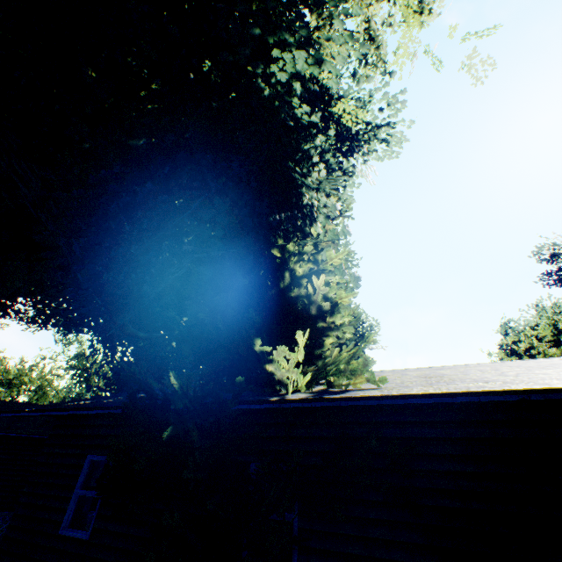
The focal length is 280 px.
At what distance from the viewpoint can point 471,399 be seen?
3.89 m

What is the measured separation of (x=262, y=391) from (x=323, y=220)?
190 inches

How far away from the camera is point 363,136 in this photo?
11.5 meters

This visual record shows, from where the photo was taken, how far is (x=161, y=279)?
22.8ft

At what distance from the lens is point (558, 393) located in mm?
3572

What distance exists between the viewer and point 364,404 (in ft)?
14.4

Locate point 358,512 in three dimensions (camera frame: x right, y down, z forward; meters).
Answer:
(1.30, 3.86, 4.69)

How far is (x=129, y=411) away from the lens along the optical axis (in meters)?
5.63

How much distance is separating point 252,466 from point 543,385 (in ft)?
16.9

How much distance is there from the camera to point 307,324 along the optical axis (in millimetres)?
6789

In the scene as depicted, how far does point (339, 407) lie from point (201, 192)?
814 centimetres

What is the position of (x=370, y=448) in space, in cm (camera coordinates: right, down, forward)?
(158, 296, 497)

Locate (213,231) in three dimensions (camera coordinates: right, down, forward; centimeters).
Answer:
(-251, -185, 1050)

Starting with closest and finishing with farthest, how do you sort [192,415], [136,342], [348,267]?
[192,415], [136,342], [348,267]

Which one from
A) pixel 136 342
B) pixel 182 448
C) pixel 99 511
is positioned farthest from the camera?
pixel 136 342

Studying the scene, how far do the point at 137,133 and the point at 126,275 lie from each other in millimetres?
3695

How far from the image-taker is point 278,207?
812cm

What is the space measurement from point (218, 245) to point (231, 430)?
4.74 metres

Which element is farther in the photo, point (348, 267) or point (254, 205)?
point (348, 267)

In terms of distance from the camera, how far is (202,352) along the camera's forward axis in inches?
288

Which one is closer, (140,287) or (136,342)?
(140,287)

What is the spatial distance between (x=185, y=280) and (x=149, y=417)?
564 cm

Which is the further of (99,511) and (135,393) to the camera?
(99,511)
